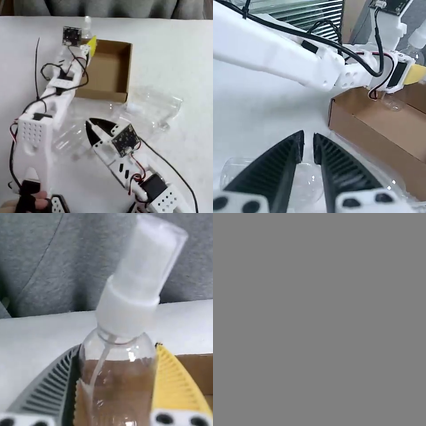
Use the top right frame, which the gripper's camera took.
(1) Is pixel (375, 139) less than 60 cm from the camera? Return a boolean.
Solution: true
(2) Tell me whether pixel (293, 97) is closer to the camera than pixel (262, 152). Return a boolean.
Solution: false
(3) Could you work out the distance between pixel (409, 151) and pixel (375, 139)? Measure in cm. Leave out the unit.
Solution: 6.8
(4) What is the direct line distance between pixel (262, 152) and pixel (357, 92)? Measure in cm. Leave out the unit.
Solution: 15.2
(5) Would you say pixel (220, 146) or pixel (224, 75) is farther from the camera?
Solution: pixel (224, 75)
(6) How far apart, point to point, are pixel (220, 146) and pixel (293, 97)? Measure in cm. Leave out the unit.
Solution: 13.3
